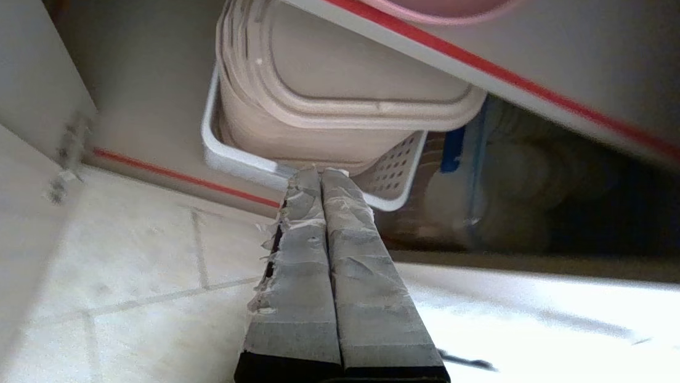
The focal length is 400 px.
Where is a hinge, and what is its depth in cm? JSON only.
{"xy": [71, 149], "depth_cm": 46.6}
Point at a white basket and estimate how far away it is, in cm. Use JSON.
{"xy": [385, 180], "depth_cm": 51.8}
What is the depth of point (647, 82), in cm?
30.4
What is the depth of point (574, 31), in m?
0.283
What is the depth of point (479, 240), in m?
0.498
